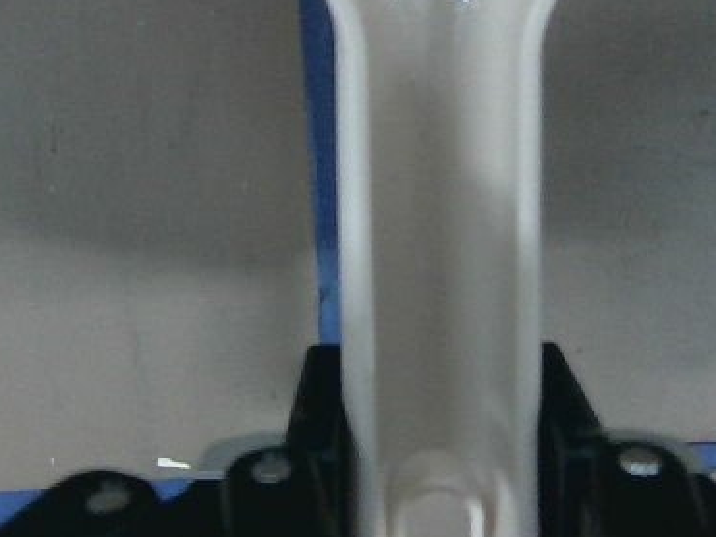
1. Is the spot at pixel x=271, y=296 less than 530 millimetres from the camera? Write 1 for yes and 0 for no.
1
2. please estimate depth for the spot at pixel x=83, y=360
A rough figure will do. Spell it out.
two hundred fifteen millimetres
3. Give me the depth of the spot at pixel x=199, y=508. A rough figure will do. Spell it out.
one hundred six millimetres
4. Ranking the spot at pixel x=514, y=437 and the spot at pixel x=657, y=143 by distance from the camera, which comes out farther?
the spot at pixel x=657, y=143
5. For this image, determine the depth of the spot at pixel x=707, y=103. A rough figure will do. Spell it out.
two hundred seven millimetres
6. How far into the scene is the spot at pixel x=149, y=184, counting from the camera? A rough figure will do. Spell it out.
two hundred six millimetres
